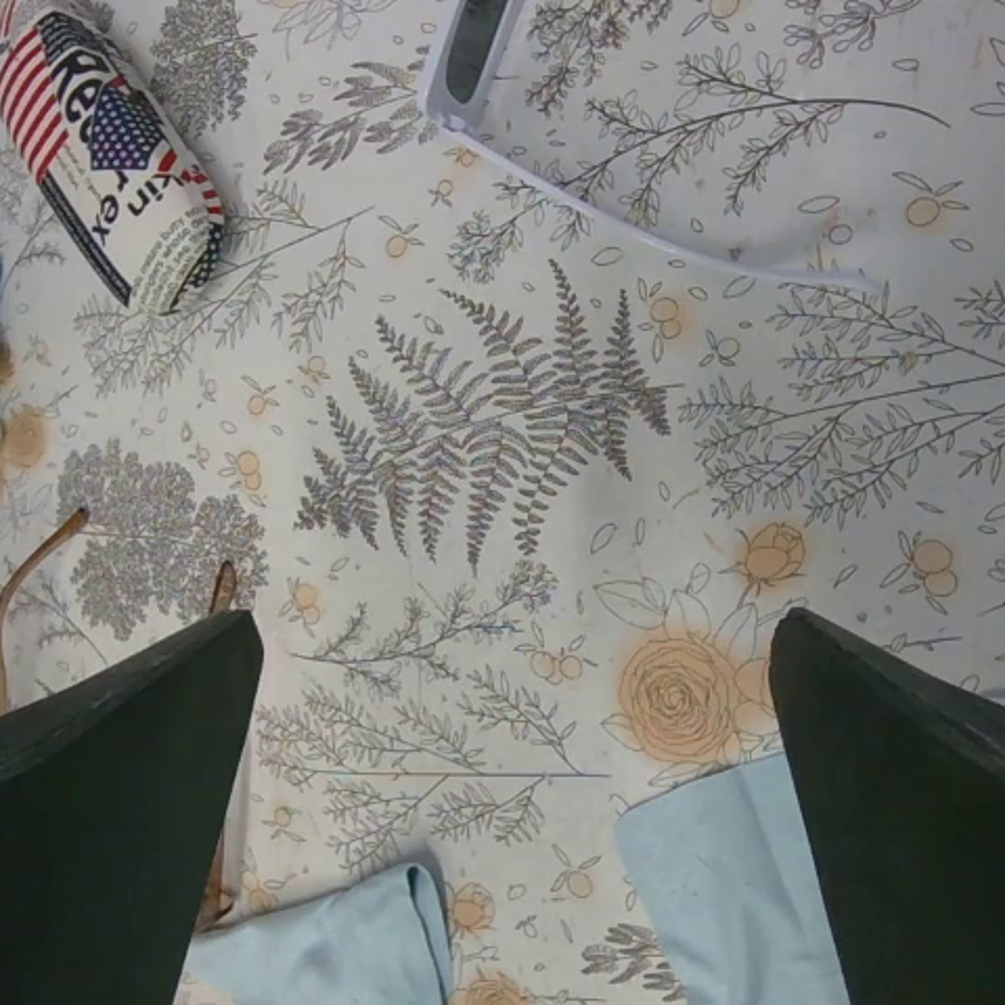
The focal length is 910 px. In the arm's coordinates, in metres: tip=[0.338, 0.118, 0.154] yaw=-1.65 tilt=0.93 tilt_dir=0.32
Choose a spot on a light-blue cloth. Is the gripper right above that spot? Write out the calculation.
Light-blue cloth: pixel (712, 842)
Spot straight below the gripper: (735, 553)
Gap right in the picture ≈ -0.007 m
Gap up in the picture ≈ -0.093 m
Picture right, in the arm's axes = (cos(yaw), sin(yaw)) = (cos(-1.65), sin(-1.65)) = (-0.079, -0.997)
Picture up, in the arm's axes = (-sin(yaw), cos(yaw)) = (0.997, -0.079)
Move = gap right × picture right + gap up × picture up = -0.007 × (-0.079, -0.997) + (-0.093) × (0.997, -0.079) = (-0.092, 0.014) m
Target = tip + move = (0.338, 0.118) + (-0.092, 0.014) = (0.246, 0.132) m
Length of the move = √((-0.092)² + 0.014²) = 0.093 m
Lined up (within 0.02 m)? 0.093 ≥ 0.02, so no
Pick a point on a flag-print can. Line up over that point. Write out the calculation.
Flag-print can: pixel (116, 168)
Spot straight below the gripper: (735, 553)
Gap right in the picture ≈ -0.225 m
Gap up in the picture ≈ 0.141 m
Picture right, in the arm's axes = (cos(yaw), sin(yaw)) = (cos(-1.65), sin(-1.65)) = (-0.079, -0.997)
Picture up, in the arm's axes = (-sin(yaw), cos(yaw)) = (0.997, -0.079)
Move = gap right × picture right + gap up × picture up = -0.225 × (-0.079, -0.997) + 0.141 × (0.997, -0.079) = (0.158, 0.213) m
Target = tip + move = (0.338, 0.118) + (0.158, 0.213) = (0.496, 0.331) m
Length of the move = √(0.158² + 0.213²) = 0.265 m
Already lined up (within 0.02 m)? 0.265 ≥ 0.02, so no
